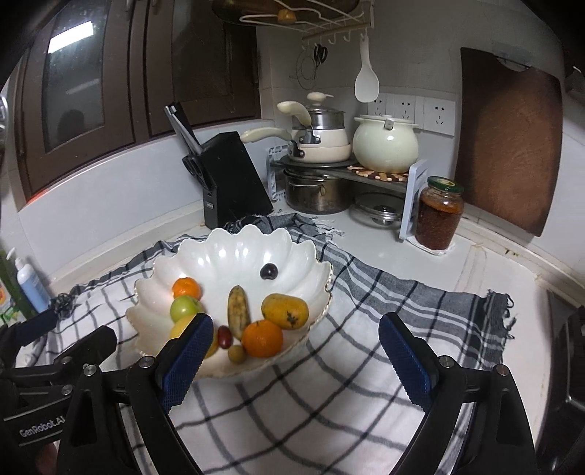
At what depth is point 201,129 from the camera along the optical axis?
50.7cm

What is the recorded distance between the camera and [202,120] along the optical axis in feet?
1.728

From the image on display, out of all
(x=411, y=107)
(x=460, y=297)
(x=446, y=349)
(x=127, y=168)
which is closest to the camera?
(x=446, y=349)

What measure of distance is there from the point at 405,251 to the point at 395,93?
1.373 feet

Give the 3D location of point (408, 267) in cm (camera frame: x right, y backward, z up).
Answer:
(21.6, -39.5, -3.1)

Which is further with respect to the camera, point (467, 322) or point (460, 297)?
point (460, 297)

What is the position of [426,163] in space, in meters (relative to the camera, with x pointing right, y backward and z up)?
(0.314, -0.446, 0.212)

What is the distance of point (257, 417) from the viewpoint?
0.192 m

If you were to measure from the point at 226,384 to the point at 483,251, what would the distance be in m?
0.604

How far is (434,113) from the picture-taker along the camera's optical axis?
400 millimetres

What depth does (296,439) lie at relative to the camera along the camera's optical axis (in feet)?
0.555

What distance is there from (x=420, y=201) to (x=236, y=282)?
39.8cm

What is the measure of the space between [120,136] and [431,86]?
786mm

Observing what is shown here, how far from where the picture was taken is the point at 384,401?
0.642 feet

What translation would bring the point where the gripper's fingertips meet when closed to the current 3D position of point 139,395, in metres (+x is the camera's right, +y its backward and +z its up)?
(-0.052, 0.081, -0.010)

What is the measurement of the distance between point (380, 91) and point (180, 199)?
2.021 feet

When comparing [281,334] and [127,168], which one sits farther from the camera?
[127,168]

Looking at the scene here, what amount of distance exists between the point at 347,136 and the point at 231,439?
0.705m

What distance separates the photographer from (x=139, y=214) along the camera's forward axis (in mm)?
461

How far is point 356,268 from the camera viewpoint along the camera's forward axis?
37.3 centimetres

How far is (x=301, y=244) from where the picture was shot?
35.4 cm

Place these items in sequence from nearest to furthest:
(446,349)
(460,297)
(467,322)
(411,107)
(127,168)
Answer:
(446,349), (467,322), (460,297), (127,168), (411,107)

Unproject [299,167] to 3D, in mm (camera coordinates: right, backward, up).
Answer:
(10, -543, 210)

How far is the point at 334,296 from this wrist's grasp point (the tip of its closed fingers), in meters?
0.215

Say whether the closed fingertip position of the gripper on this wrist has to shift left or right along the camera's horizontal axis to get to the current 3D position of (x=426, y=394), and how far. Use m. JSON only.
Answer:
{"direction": "right", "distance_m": 0.044}

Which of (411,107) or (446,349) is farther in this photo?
(411,107)

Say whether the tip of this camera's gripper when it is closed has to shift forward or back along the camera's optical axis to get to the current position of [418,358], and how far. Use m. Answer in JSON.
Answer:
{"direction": "back", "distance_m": 0.060}
